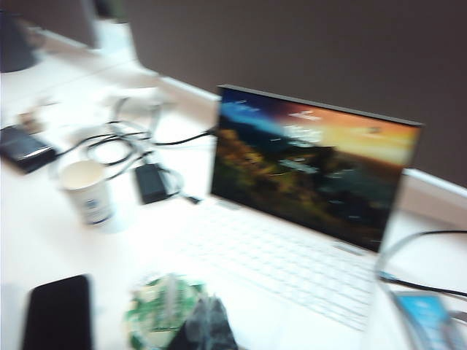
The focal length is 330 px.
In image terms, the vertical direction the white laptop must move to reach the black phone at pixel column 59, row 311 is down.
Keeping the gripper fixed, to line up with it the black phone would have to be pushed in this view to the right.
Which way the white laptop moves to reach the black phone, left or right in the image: left.
